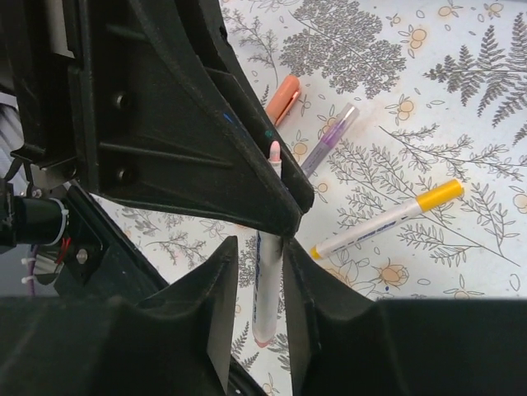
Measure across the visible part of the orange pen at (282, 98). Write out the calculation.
Actual span ≈ 1.9 cm
Edge pixels: (275, 94), (292, 105)
Span in the image = √((292 − 275)² + (105 − 94)²) = 20 px
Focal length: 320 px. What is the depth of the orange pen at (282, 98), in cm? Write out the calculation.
Distance = focal length × actual span / span in the image = 320 × 1.9 / 20 = 30.4 cm
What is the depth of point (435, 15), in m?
0.256
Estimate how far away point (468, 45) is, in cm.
24.3
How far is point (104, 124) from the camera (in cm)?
11.3
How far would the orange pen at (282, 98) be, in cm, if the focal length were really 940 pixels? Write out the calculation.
Distance = focal length × actual span / span in the image = 940 × 1.9 / 20 = 89.3 cm
